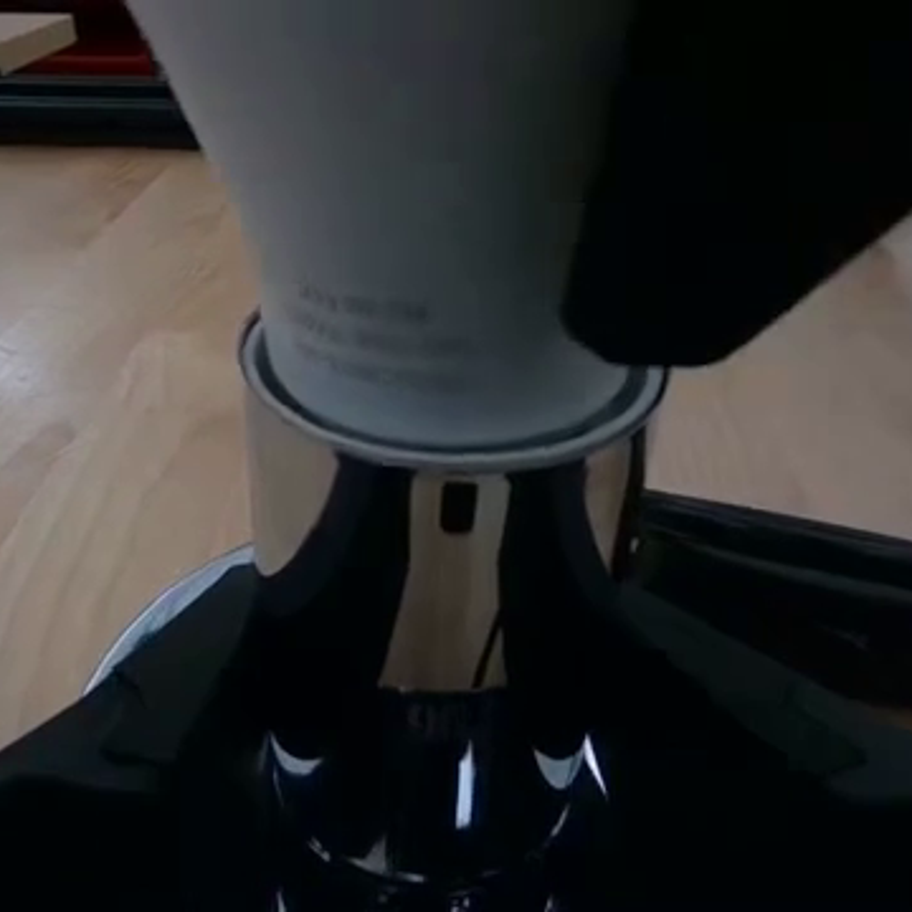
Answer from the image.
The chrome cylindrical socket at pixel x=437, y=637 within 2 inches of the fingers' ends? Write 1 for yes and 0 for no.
1
